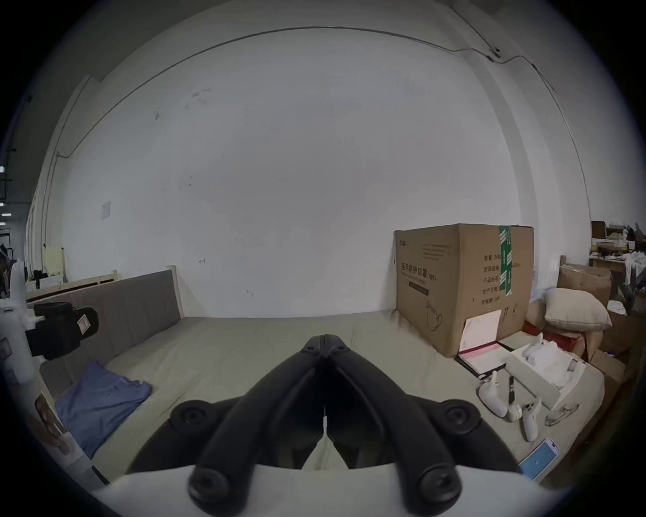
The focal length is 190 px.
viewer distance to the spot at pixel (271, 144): 1057 millimeters
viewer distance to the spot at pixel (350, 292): 1149 millimeters
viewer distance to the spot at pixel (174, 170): 1047 millimeters
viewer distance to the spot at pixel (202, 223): 1093 millimeters
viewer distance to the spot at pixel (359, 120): 1046 millimeters
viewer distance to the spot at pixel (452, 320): 564 millimeters
